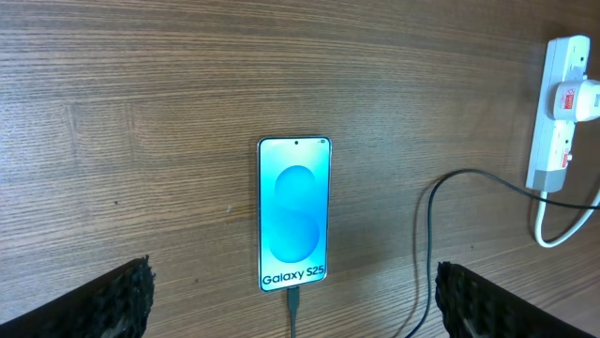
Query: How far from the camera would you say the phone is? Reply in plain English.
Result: It's roughly 273 mm from the lens.
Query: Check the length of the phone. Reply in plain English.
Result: It's about 143 mm long.
